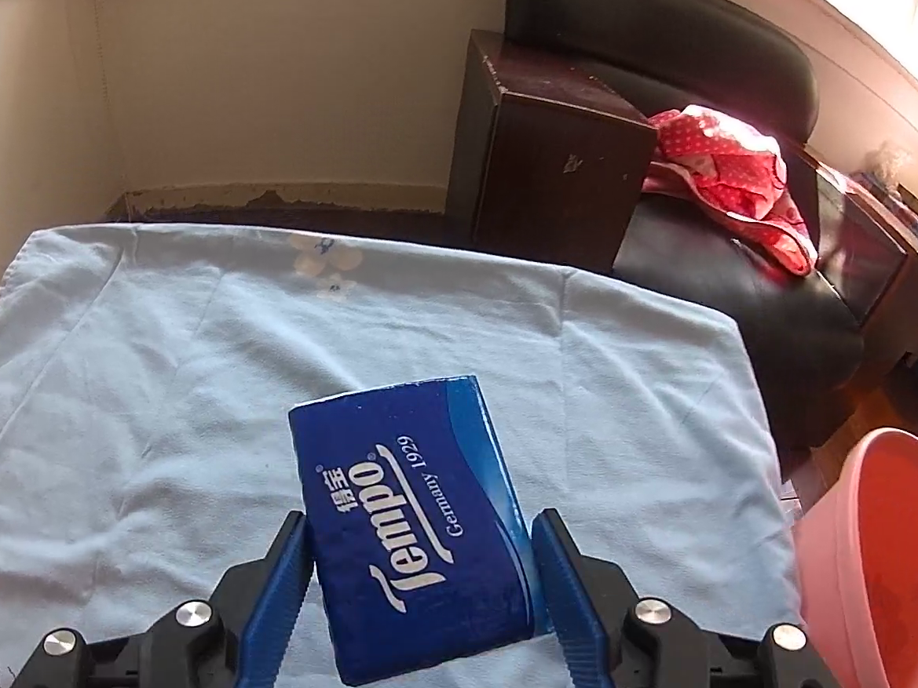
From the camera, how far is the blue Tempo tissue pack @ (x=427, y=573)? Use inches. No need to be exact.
4

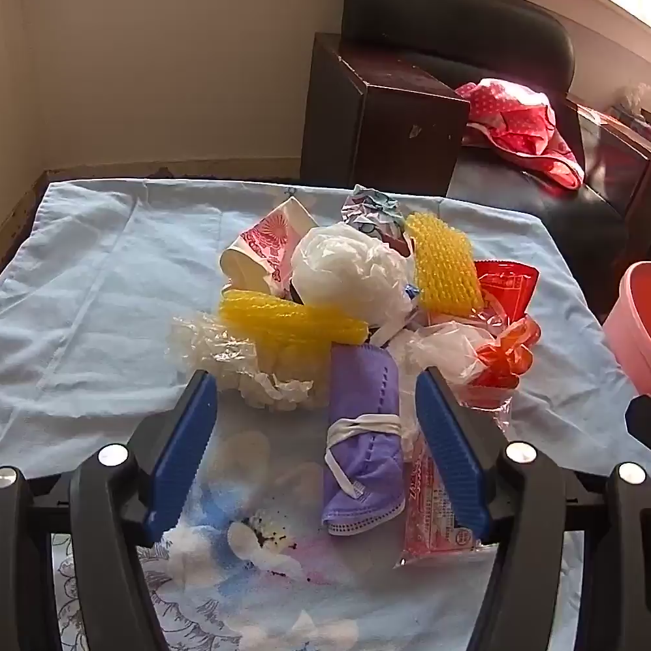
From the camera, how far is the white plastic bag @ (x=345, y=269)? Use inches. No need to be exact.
8

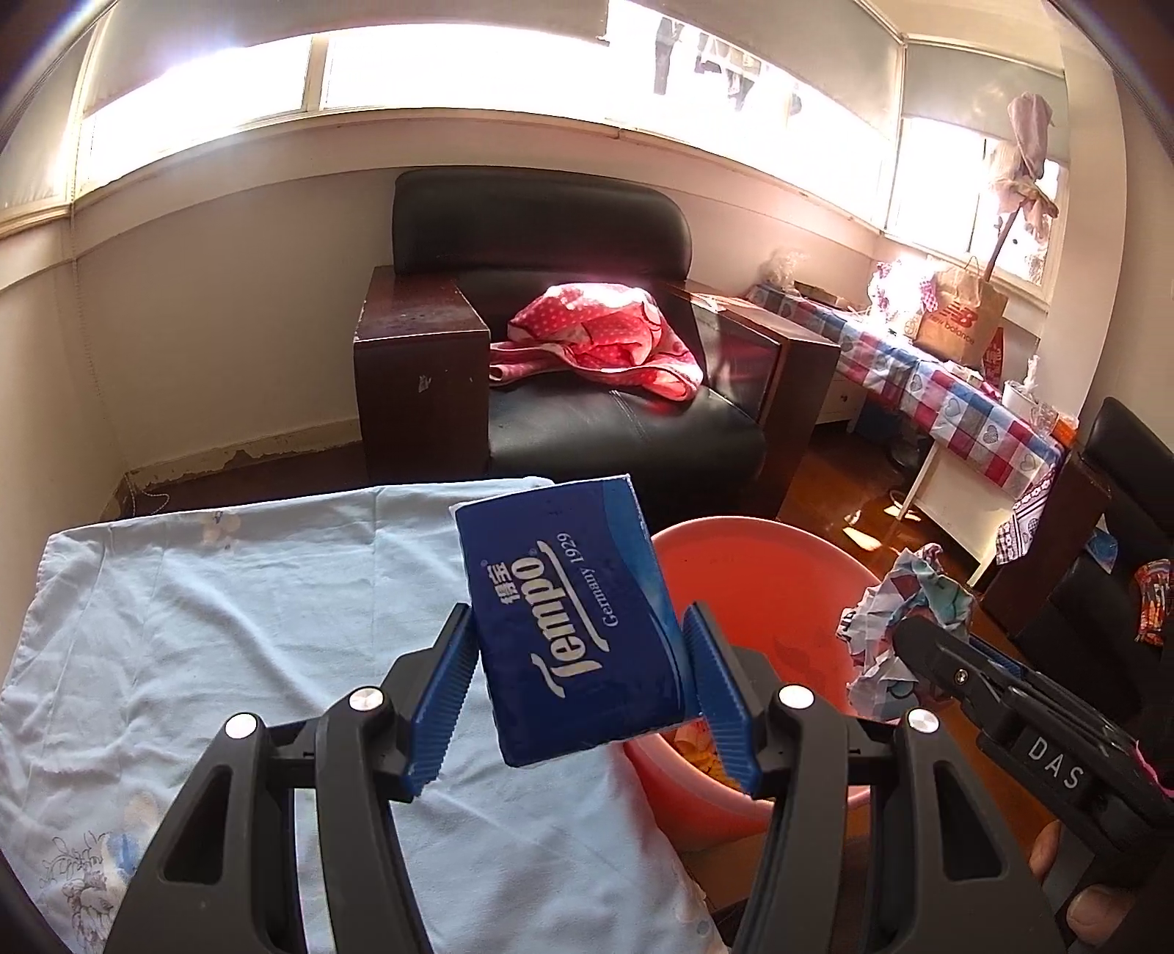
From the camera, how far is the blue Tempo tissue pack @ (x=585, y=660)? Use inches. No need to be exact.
4

